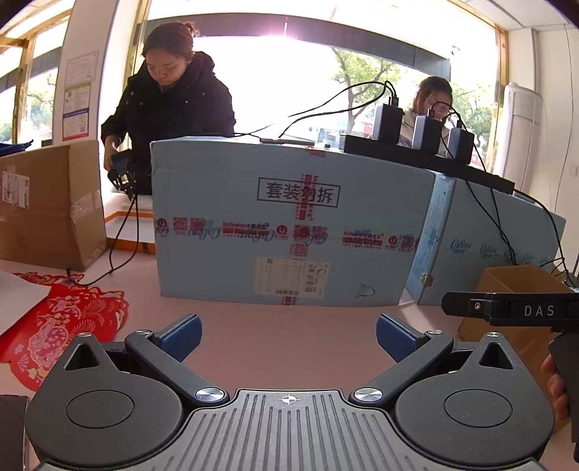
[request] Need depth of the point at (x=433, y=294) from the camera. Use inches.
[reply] 20.7 inches
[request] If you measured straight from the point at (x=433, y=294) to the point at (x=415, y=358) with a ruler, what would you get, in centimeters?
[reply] 52.6 centimeters
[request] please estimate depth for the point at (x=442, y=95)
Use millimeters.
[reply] 960 millimeters
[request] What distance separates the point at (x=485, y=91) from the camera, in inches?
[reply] 80.0 inches
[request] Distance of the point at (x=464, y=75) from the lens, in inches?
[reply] 91.5 inches
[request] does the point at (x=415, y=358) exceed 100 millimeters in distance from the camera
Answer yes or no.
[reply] no
